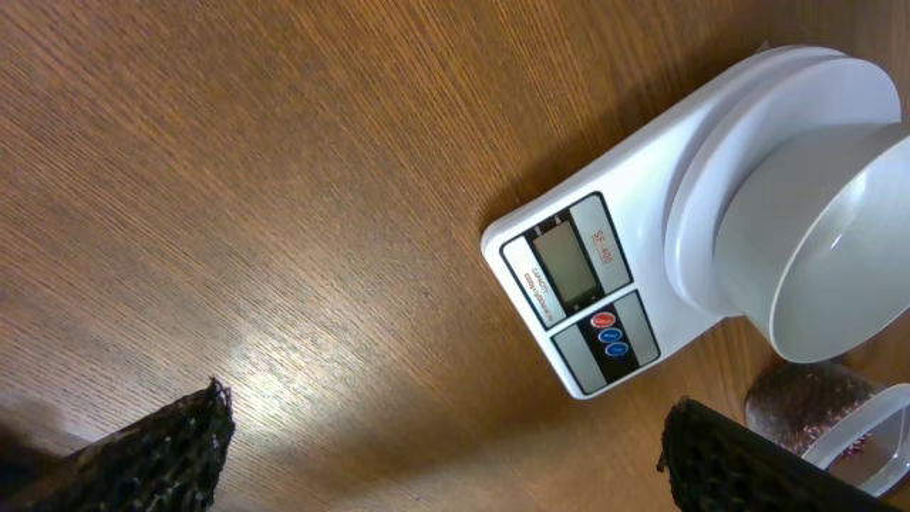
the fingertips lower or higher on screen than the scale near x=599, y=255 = lower
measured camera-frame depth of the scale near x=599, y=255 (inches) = 9
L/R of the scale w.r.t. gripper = right
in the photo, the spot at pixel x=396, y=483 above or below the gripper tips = below
